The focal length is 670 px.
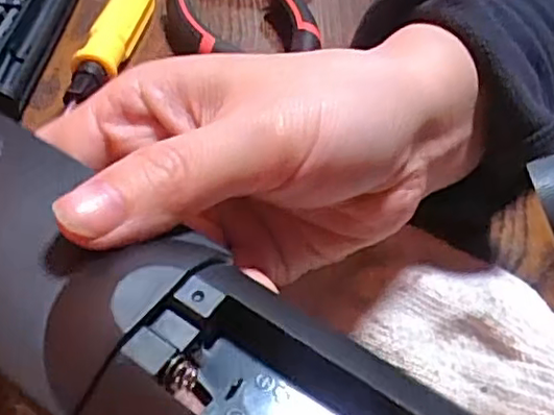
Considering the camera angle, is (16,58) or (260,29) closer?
(16,58)

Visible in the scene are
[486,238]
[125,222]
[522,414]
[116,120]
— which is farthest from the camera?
[486,238]

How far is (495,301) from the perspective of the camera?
8.76 inches

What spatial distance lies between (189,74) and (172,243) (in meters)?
0.052

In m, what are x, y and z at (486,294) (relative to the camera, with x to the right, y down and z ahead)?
(0.068, 0.028, 0.225)

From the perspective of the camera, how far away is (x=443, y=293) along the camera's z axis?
0.747ft

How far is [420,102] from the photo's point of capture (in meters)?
0.184

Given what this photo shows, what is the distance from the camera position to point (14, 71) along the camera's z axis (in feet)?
0.948

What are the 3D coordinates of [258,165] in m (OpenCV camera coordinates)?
(-0.004, -0.010, 0.152)

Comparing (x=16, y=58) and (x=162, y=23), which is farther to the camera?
(x=162, y=23)

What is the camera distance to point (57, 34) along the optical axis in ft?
1.020

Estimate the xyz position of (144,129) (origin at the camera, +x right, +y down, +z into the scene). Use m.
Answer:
(-0.034, -0.020, 0.171)

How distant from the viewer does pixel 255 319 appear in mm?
127

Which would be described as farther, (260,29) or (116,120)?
(260,29)

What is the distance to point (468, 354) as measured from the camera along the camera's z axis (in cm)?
21.9

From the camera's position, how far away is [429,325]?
225 mm

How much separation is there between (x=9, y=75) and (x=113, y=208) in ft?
0.599

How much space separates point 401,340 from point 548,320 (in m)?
0.049

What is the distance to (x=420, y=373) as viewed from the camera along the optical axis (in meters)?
0.206

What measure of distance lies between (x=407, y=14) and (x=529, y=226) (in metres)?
0.106

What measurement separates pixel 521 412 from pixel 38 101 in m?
0.219

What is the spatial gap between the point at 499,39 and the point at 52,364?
6.40 inches

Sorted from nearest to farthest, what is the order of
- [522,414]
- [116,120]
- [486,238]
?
1. [116,120]
2. [522,414]
3. [486,238]
